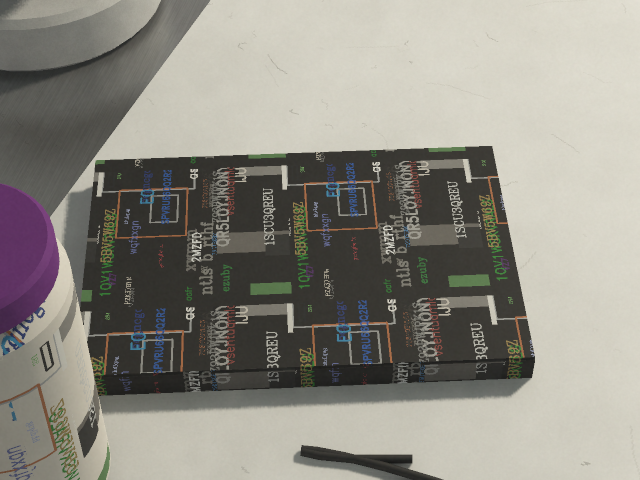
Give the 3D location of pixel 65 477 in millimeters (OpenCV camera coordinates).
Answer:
(-95, 88, 487)

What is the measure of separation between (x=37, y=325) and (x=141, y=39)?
33.2 centimetres

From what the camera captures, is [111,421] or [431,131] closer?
[111,421]

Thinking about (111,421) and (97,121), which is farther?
(97,121)

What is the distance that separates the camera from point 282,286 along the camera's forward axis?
58.4 cm

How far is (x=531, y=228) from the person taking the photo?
0.626 m

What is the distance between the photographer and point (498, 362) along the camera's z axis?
0.556 metres

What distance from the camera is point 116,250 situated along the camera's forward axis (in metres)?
0.600

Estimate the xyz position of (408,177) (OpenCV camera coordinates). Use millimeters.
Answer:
(43, -30, 632)

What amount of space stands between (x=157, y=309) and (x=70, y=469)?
106mm

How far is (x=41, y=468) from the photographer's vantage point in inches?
18.68

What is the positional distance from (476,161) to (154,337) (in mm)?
184

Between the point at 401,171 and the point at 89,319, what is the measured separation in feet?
0.551

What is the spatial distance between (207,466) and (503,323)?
0.465 feet

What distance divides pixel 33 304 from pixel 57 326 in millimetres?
16

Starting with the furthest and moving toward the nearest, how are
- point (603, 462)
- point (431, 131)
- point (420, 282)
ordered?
point (431, 131) → point (420, 282) → point (603, 462)

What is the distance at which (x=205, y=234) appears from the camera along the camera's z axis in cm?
60.7

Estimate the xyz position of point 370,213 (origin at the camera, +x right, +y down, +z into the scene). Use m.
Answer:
(0.024, -0.012, 0.615)

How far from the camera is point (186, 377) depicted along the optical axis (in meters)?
0.553

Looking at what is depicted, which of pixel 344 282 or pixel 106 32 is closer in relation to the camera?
pixel 344 282

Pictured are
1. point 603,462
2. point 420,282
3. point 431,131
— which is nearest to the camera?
point 603,462

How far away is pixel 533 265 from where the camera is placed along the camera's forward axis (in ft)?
2.000

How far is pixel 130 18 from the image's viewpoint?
719 millimetres
